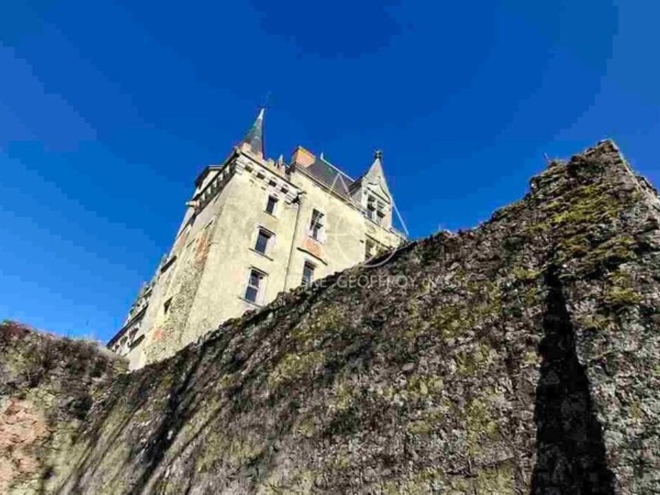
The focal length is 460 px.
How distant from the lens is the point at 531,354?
2.96m

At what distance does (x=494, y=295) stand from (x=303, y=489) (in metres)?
2.26

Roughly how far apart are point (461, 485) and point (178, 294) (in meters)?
18.5

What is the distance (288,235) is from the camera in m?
22.4

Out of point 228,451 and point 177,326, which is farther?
point 177,326

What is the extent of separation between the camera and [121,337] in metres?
28.5

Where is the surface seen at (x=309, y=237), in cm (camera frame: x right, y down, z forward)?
(-99, -49, 2312)

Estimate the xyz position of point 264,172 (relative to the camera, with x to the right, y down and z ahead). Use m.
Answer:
(-3.20, -3.68, 23.12)

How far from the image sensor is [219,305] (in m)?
18.6

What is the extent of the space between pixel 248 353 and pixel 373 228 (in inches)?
826

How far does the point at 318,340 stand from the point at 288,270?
16674mm

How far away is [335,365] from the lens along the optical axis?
439cm

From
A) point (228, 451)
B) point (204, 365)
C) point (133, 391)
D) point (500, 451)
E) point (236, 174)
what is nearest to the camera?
point (500, 451)

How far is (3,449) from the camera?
8062mm

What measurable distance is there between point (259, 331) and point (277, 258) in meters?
15.6

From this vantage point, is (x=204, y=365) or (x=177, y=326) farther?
(x=177, y=326)

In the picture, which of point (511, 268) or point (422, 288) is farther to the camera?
point (422, 288)

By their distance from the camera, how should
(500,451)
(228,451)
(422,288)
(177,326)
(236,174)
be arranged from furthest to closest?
(236,174)
(177,326)
(228,451)
(422,288)
(500,451)

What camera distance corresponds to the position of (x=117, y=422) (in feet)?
25.8

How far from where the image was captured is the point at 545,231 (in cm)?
336

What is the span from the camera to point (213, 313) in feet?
60.3

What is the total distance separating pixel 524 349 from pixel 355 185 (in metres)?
26.5

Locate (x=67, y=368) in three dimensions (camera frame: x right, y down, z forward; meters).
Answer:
(-5.08, 2.35, 9.30)
